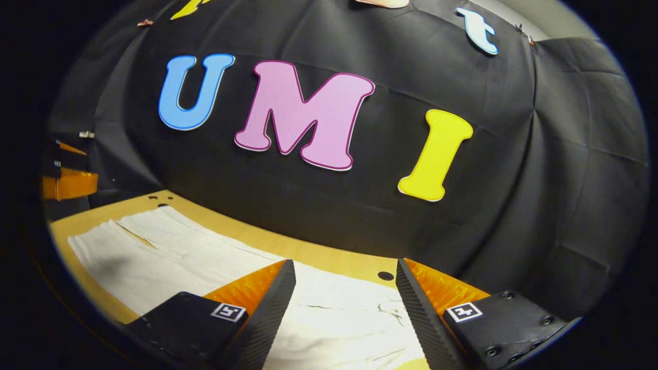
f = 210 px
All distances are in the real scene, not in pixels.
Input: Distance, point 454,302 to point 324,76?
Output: 589 mm.
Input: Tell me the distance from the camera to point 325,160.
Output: 553 mm.
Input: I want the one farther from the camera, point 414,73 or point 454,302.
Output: Point 414,73.
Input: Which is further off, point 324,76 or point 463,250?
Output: Point 463,250.
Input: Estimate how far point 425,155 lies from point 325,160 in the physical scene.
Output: 284 mm.
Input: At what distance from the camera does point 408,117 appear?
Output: 503 mm.
